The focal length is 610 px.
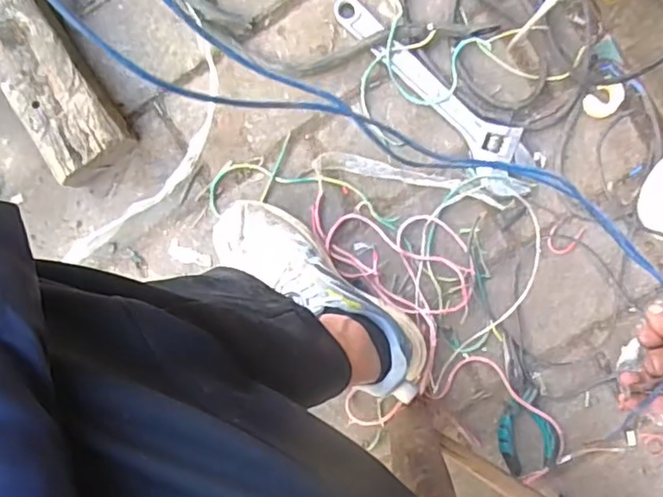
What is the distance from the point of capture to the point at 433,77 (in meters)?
0.724

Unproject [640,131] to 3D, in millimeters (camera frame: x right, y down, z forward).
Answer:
(346, -126, 716)

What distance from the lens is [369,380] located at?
598 millimetres

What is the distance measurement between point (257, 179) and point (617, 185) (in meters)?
0.413

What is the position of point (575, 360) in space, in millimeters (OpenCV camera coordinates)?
(288, 134, 717)

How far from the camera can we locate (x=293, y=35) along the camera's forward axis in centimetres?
74.5

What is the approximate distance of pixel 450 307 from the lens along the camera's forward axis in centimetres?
71.4

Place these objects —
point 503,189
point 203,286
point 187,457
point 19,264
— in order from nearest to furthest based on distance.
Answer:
point 19,264
point 187,457
point 203,286
point 503,189

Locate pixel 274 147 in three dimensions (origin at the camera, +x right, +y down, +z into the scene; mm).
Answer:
(-65, -113, 730)

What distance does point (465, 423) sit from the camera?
711mm

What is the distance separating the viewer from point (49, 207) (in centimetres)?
73.3

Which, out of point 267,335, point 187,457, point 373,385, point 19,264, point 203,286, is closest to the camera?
point 19,264

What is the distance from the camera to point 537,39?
2.374 feet

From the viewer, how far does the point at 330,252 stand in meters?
0.714

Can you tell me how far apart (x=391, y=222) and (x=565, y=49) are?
0.272m

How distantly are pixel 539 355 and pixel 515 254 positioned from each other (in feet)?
0.402

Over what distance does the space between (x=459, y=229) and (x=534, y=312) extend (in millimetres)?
132

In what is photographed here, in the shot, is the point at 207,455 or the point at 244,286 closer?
the point at 207,455

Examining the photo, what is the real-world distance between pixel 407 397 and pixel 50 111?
0.480 m

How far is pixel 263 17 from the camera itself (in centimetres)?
74.1

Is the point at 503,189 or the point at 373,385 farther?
the point at 503,189

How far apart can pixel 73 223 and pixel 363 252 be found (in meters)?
0.345
